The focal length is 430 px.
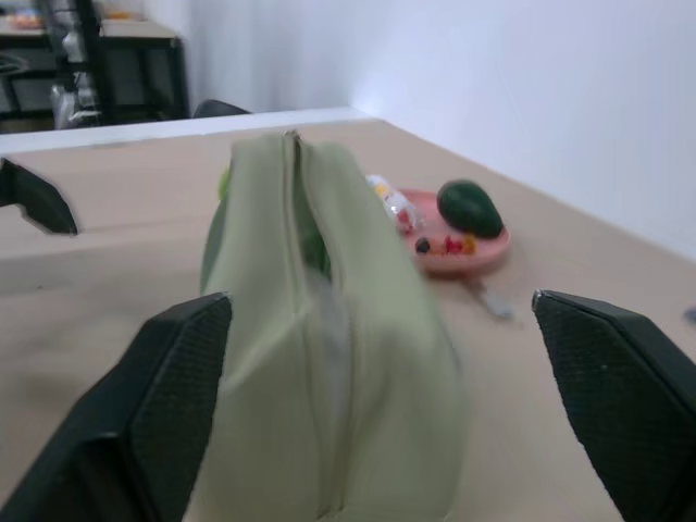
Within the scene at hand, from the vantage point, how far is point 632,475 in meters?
0.069

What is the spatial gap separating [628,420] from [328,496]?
128 millimetres

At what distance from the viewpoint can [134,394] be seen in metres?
0.061

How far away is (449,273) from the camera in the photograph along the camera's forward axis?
17.07 inches

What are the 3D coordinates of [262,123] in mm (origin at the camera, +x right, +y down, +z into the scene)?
(-163, -283, 880)

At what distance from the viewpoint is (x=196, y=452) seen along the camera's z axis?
7.5 cm

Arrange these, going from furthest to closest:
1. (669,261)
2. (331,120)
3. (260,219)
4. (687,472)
(331,120), (669,261), (260,219), (687,472)

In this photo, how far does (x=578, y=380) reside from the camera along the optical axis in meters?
0.085

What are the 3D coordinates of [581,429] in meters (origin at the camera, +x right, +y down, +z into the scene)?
(0.048, 0.034, 0.084)

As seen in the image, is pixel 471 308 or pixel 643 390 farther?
pixel 471 308

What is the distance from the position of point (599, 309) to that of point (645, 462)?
2.7cm

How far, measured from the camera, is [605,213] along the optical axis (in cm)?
58.2

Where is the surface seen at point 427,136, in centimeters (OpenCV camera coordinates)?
(16.6, -23.9, 82.3)

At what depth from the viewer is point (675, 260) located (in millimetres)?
502

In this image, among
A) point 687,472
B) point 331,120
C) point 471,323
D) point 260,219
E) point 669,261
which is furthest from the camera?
point 331,120

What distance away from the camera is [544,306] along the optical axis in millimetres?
99

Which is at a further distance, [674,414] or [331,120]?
[331,120]

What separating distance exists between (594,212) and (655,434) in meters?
0.616

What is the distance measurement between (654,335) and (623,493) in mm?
27

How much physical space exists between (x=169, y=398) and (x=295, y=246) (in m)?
0.110

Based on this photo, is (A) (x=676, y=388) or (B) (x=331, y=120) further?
(B) (x=331, y=120)

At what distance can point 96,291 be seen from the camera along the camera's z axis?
367 millimetres

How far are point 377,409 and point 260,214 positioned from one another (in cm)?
9.8
